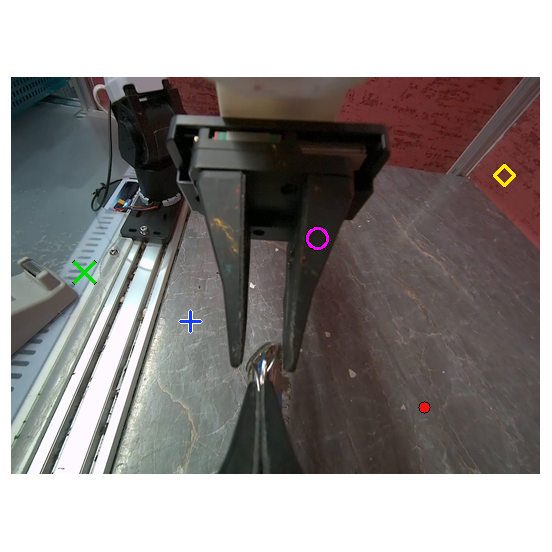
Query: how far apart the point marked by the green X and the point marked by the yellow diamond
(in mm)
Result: 918
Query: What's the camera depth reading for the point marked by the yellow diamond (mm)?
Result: 610
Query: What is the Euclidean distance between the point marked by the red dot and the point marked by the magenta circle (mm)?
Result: 271
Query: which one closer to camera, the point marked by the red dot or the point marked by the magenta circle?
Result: point marked by the magenta circle
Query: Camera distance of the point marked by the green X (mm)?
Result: 266
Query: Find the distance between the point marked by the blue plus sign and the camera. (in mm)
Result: 263
